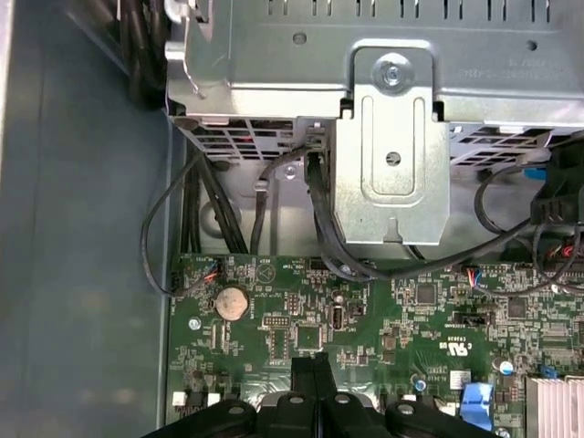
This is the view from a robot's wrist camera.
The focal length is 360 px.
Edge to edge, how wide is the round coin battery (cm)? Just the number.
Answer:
2.0
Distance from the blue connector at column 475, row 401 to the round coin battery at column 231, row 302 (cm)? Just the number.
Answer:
16.3
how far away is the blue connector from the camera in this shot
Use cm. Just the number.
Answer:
22.1
